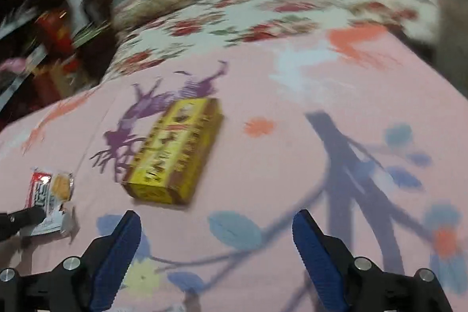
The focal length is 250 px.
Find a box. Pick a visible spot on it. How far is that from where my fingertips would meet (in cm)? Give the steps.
Where the fingertips would meet: pixel (217, 222), depth: about 12.9 cm
Box: pixel (176, 154), depth: about 21.1 cm
Forward = object depth - fingertip depth = 21.1 - 12.9 = 8.2 cm
Right of the fingertips: about -3.5 cm
Down from the fingertips: about -3.7 cm
Total distance = sqrt(forward^2 + right^2 + down^2) = sqrt(8.2^2 + (-3.5)^2 + (-3.7)^2) = 9.7 cm
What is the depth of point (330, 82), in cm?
27.2
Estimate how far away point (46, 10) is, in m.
1.452
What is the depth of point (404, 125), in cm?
19.3
